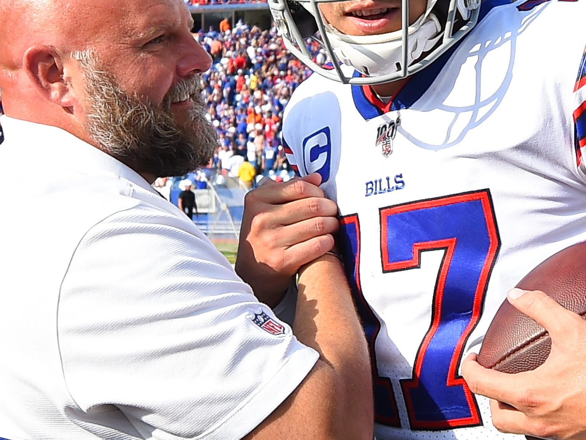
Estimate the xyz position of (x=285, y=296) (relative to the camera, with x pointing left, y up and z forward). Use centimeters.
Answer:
(1, -14, 182)

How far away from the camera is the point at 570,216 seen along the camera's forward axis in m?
1.63

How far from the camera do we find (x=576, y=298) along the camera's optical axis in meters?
1.45

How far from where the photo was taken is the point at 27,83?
1.82 meters

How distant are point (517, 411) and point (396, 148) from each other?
537 millimetres

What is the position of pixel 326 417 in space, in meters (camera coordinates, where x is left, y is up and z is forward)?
(-0.05, -0.28, 1.46)

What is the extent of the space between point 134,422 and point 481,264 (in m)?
0.58

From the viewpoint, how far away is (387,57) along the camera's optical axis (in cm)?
173

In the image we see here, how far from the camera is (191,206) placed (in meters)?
17.8

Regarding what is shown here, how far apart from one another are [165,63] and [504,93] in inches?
23.8

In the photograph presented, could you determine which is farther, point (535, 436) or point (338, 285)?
point (338, 285)

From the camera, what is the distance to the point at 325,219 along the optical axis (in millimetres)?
1711

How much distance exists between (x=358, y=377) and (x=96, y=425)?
0.40 meters

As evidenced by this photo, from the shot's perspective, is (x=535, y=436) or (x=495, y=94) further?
(x=495, y=94)

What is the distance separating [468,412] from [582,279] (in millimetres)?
287

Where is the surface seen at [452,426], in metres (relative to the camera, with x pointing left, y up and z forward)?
(-0.25, -0.32, 1.62)

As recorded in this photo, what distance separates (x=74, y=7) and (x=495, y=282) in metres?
0.87

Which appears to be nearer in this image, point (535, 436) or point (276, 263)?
point (535, 436)

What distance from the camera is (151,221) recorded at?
5.02 feet

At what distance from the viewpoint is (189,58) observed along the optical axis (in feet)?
6.16

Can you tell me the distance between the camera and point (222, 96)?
2622 cm
